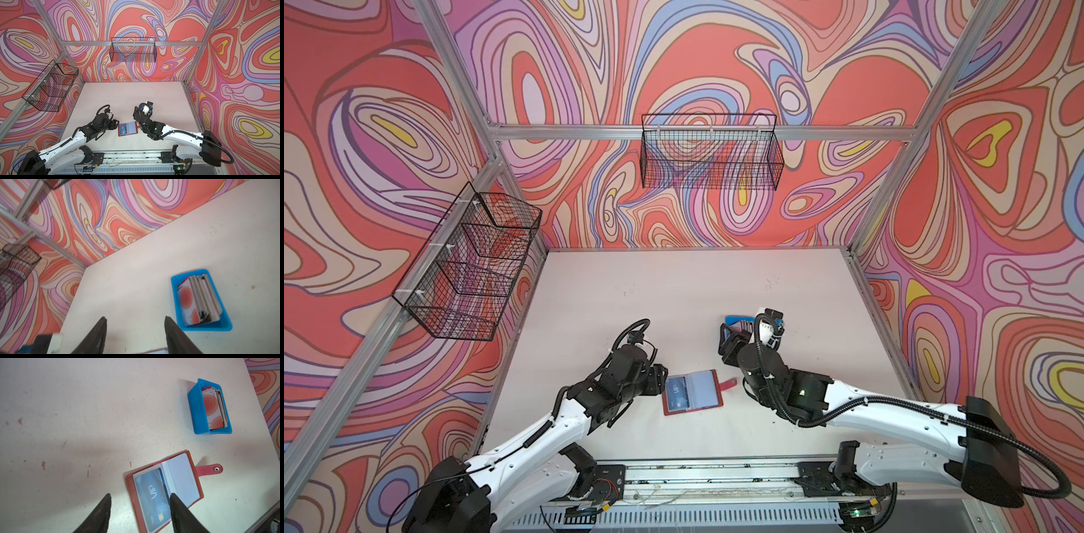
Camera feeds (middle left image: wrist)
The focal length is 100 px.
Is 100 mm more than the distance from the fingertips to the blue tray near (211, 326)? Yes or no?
no
